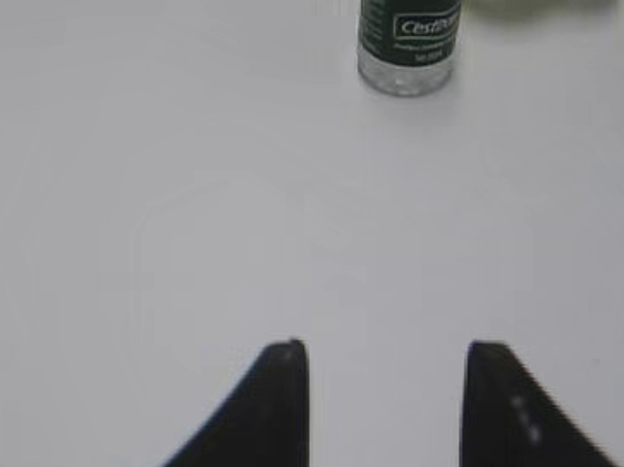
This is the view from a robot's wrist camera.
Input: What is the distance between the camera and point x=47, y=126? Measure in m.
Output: It's about 0.473 m away.
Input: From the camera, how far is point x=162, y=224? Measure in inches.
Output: It's 17.1 in away.
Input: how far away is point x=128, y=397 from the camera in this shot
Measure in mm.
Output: Point x=128, y=397 sits about 377 mm away.
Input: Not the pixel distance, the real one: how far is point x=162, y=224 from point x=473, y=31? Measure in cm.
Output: Somewhere around 24.1 cm.
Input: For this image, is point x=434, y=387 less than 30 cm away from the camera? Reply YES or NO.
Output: NO
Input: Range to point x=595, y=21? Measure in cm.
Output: Roughly 54.5 cm.
